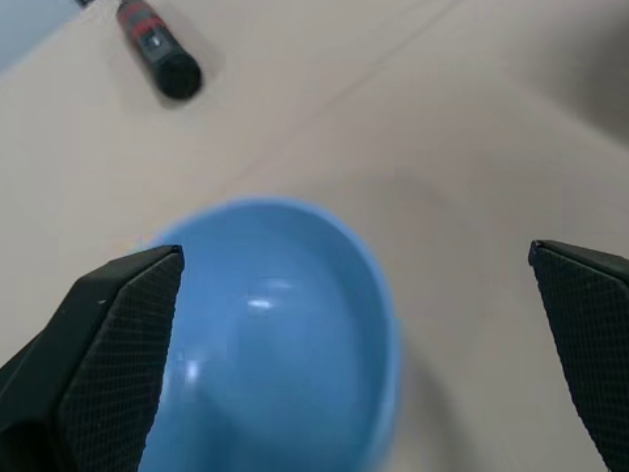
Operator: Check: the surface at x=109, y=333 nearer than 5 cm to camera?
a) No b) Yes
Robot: a
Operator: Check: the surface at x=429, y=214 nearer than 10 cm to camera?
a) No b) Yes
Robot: a
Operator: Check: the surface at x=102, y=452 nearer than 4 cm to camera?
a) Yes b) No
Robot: b
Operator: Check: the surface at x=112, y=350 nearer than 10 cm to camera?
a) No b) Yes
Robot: b
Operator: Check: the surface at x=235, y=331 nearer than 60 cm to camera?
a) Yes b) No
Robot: a
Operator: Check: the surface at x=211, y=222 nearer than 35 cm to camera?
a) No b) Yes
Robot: b
